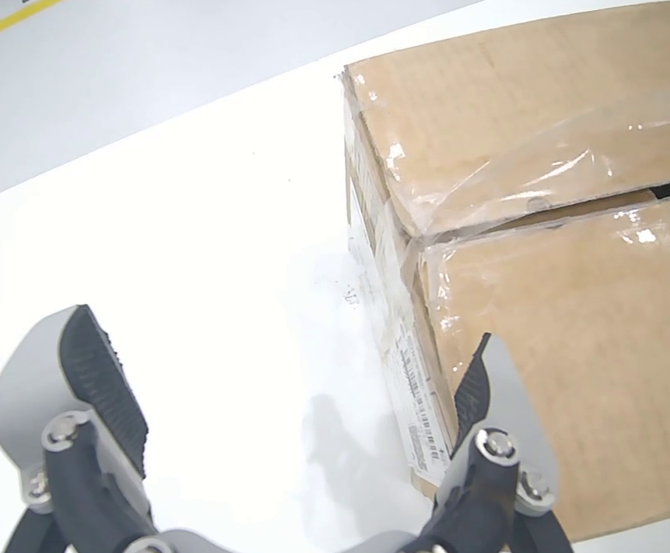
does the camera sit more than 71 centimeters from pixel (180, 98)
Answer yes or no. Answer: yes
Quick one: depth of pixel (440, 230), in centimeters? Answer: 17.1
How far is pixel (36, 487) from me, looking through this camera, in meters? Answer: 0.071
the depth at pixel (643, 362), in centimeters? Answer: 16.0
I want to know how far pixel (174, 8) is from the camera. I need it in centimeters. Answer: 151.6
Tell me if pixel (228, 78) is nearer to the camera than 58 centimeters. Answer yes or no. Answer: no
